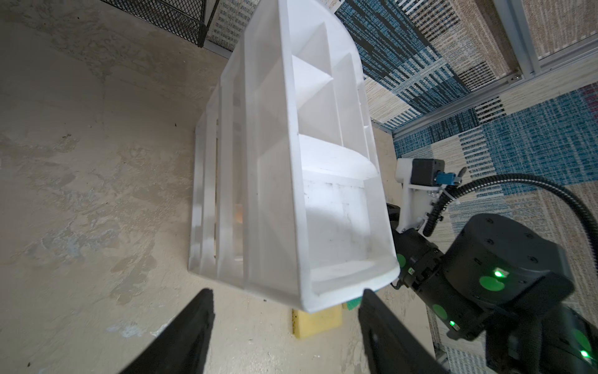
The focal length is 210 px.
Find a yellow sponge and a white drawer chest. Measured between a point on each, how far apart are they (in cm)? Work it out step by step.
Yellow sponge: at (318, 322), depth ≈ 39.1 cm
White drawer chest: at (324, 194), depth ≈ 20.6 cm
Difference across the image ≈ 23.6 cm
Depth difference = 39.1 - 20.6 = 18.5 cm
Straight-line distance = √(difference across the image² + depth difference²) = √(23.6² + 18.5²) = 30.0 cm
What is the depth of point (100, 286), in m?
0.254
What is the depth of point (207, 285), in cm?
32.0
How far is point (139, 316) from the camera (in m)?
0.268
